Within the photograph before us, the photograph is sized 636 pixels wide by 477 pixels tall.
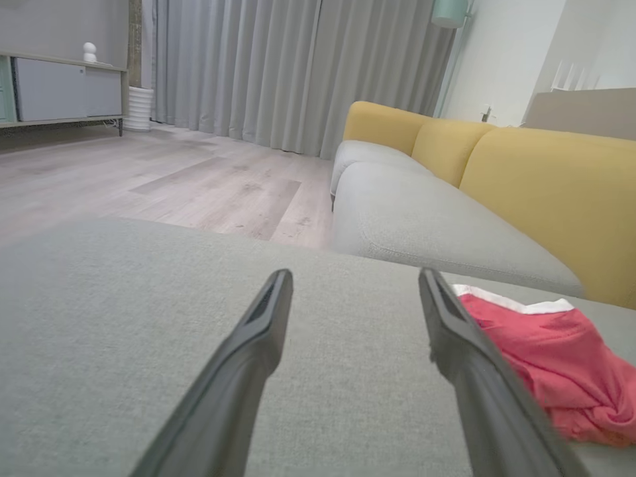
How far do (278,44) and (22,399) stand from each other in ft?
12.290

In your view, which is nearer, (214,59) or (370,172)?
(370,172)

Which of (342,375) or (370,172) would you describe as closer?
(342,375)

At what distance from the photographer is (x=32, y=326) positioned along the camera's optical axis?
257 millimetres

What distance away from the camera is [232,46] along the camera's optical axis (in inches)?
133.49

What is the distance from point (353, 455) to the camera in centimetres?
19.3

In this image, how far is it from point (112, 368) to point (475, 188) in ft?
5.043

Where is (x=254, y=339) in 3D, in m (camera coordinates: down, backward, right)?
(0.024, -0.078, -0.015)

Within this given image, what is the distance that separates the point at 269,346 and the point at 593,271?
919 millimetres

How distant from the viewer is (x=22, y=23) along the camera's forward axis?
2.039 metres

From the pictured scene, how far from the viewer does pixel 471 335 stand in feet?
0.237

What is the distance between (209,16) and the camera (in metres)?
3.311

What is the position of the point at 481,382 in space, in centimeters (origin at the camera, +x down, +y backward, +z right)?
(3.0, -6.3, 3.4)

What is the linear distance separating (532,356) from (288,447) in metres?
0.196

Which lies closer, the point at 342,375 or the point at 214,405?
the point at 214,405

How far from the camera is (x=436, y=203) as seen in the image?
0.979m

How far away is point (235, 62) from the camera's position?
3.431 metres
